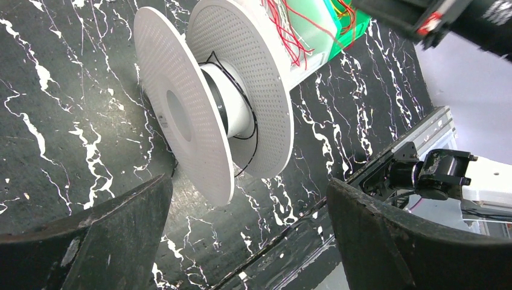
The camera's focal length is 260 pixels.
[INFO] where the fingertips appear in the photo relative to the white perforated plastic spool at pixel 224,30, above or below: below
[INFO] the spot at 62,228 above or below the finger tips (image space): below
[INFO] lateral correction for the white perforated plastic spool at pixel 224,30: left
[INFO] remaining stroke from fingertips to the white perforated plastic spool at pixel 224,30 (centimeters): 15.4
